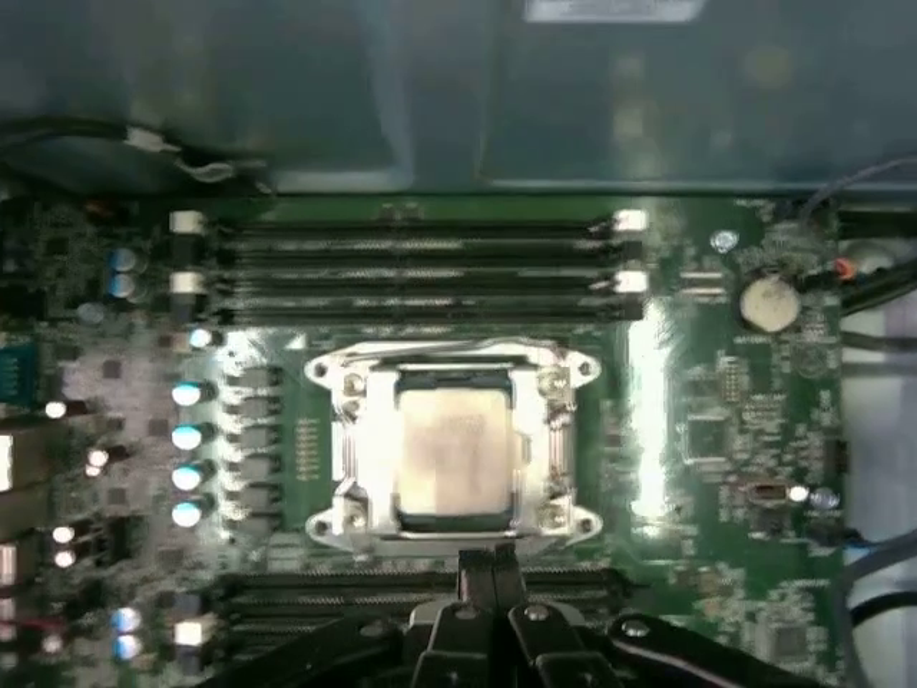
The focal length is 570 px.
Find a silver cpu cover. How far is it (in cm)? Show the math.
Position in the image: (358, 437)
Edge pixels: (335, 445), (572, 443)
Apparent size = √((572 − 335)² + (445 − 443)²) = 237 px
Actual size ≈ 8.3 cm
Distance = focal length × actual size / apparent size = 570 × 8.3 / 237 = 20.0 cm
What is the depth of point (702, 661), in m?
0.098
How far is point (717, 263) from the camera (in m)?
0.206
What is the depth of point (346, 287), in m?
0.201
